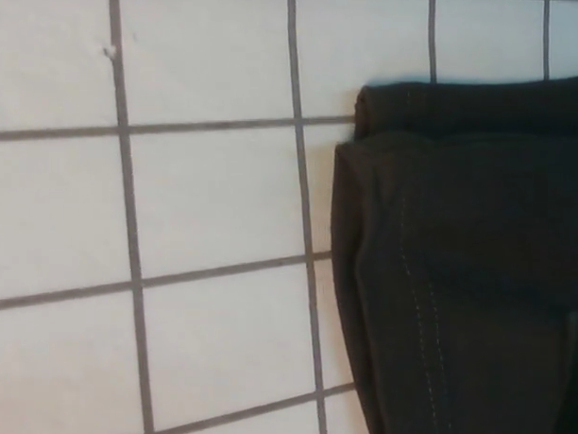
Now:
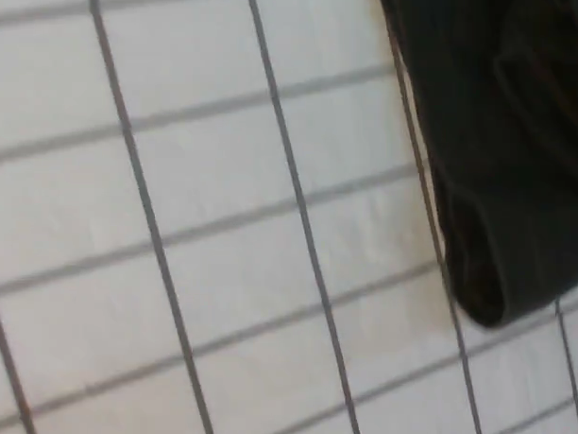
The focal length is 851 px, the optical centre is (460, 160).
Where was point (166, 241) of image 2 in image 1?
out of view
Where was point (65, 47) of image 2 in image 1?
out of view
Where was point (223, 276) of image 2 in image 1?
out of view
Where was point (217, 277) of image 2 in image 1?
out of view
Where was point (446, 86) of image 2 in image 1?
out of view
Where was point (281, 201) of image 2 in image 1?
out of view
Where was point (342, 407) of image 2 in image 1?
out of view
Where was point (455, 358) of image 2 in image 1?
out of view
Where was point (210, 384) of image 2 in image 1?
out of view
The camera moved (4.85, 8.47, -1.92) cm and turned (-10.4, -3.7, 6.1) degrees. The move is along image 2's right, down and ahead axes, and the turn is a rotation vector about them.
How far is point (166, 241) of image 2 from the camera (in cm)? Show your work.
Match in image 1: out of view, so can't triangulate
Estimated depth ≈ 26.3 cm
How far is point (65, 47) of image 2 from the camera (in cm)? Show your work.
Match in image 1: out of view, so can't triangulate
Estimated depth ≈ 24.6 cm
